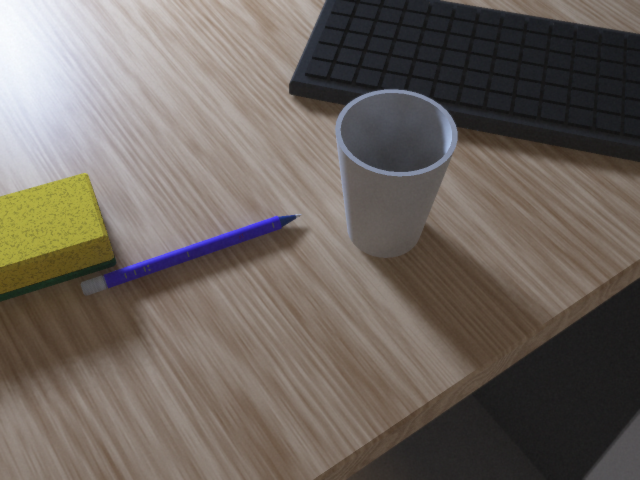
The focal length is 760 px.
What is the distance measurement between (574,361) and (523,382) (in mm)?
157

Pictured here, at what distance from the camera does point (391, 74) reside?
1.811 feet

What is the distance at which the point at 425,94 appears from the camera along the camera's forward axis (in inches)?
21.24

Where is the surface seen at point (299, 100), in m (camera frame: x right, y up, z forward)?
(-0.015, 0.103, 0.559)

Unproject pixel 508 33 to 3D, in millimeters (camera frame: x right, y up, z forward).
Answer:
(145, 159, 582)

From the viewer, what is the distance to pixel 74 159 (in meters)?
0.52

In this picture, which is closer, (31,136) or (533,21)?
(31,136)

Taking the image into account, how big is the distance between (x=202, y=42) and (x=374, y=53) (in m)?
0.14

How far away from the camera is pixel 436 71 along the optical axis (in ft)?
1.83

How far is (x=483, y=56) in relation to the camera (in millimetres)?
569

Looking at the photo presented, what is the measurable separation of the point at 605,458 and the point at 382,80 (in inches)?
38.60

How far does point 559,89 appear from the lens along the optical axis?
0.54m

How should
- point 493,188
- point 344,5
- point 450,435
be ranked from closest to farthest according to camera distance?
point 493,188
point 344,5
point 450,435

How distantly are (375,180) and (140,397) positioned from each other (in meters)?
0.17

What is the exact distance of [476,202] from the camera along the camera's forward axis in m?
0.50

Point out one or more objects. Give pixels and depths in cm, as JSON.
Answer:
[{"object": "pen", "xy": [185, 254], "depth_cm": 46.3}]

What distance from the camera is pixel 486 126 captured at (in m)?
0.53
